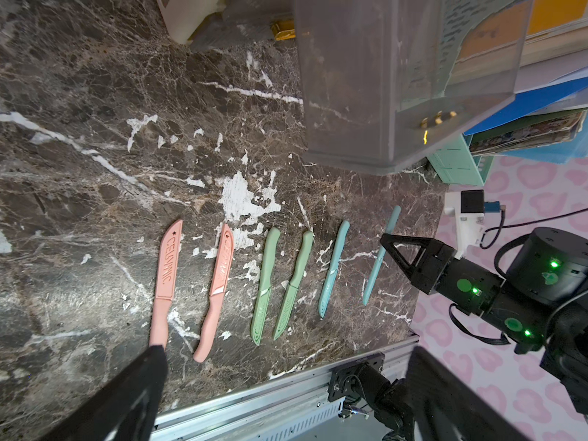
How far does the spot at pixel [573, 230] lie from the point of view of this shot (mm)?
605 millimeters

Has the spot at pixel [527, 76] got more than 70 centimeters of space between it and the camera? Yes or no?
No

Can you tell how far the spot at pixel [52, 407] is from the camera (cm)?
23.0 centimeters

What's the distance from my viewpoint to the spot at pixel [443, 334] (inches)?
29.7 inches

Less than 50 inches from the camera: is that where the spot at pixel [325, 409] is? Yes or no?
Yes

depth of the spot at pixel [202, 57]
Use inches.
10.0 inches

